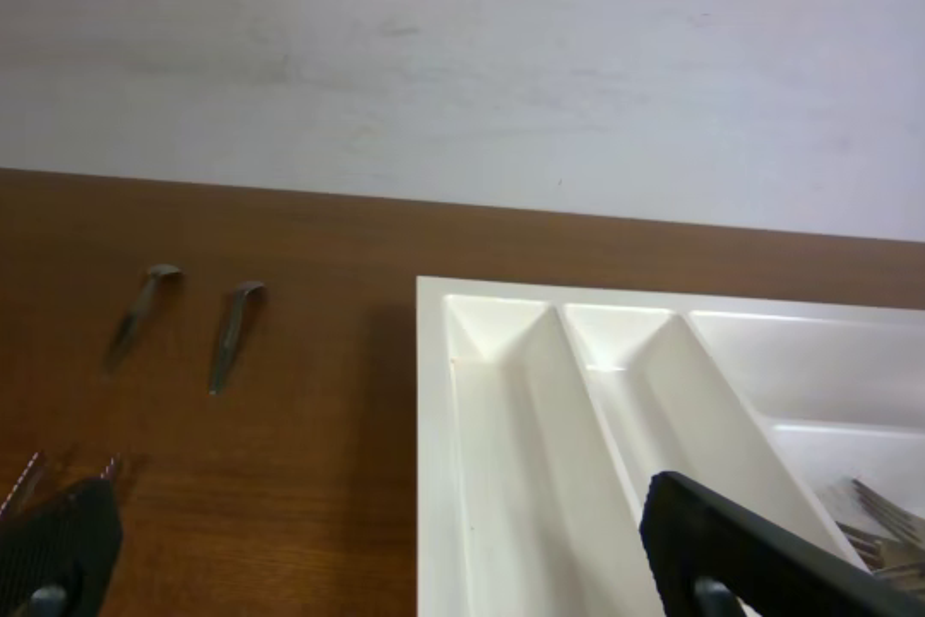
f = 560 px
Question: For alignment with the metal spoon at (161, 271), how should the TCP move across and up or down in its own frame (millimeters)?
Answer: 184 millimeters to the left and 100 millimeters down.

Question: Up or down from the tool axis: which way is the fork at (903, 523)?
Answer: Down.

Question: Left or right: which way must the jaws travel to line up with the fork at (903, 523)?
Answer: Right.

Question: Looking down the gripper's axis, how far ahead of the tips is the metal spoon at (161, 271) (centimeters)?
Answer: 35.2 centimeters.

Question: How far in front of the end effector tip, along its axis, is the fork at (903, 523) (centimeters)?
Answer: 13.8 centimeters.

